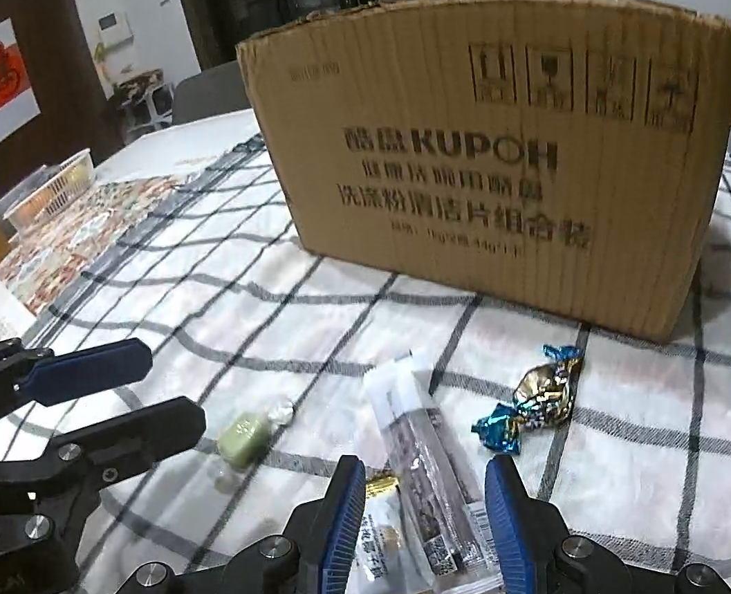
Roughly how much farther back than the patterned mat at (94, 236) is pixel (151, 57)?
Close to 1361 millimeters.
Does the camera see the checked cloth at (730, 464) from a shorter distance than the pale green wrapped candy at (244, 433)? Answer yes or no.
Yes.
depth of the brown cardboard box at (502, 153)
I'd say 157 millimeters.
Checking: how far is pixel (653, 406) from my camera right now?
Depth: 146 millimeters.
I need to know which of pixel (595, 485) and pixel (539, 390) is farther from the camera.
Pixel (539, 390) lies farther out.
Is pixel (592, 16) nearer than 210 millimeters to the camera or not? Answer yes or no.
Yes.
